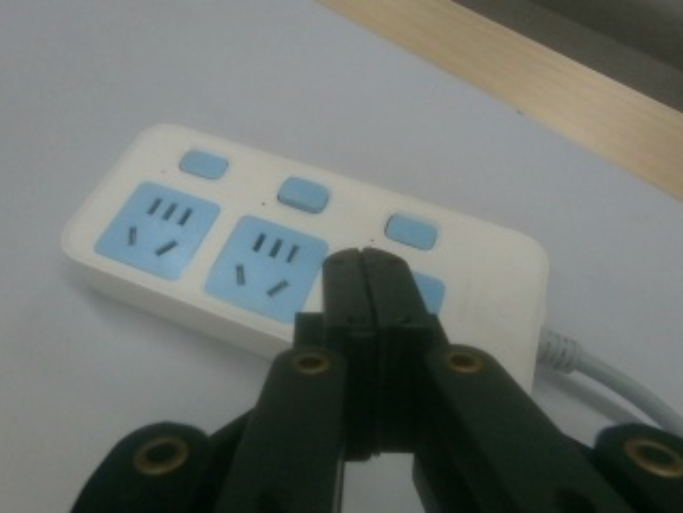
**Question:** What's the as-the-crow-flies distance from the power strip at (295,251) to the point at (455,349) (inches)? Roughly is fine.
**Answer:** 4 inches

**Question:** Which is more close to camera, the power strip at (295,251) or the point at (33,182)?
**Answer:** The power strip at (295,251)

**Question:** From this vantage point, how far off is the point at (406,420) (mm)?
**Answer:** 83 millimeters

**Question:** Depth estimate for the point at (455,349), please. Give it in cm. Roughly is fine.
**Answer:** 8 centimeters

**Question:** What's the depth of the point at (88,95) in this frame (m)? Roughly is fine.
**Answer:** 0.24 meters

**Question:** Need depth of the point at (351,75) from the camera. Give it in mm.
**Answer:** 259 millimeters

